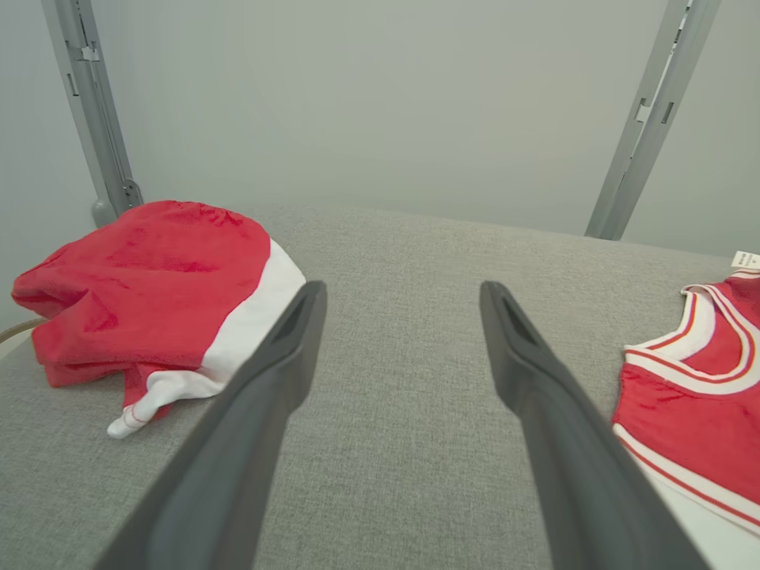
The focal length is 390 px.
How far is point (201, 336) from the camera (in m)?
0.224
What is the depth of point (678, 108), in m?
0.626
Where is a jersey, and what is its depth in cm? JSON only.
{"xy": [734, 396], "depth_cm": 23.9}
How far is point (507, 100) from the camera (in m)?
0.654
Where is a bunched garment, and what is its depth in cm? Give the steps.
Location: (157, 294)
Edges: (46, 372), (277, 244)
Size in the image = √((277 − 46)² + (372 − 244)²) = 264 px
True size ≈ 18.2 cm
Depth = focal length × true size / size in the image = 390 × 18.2 / 264 = 26.9 cm
